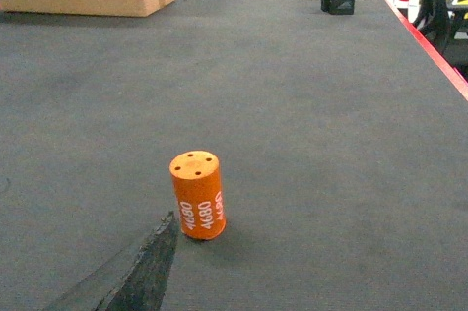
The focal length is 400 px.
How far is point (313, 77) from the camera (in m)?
0.789
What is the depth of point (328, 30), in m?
1.081
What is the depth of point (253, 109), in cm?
65.4
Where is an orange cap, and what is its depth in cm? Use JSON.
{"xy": [194, 169], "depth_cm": 35.9}
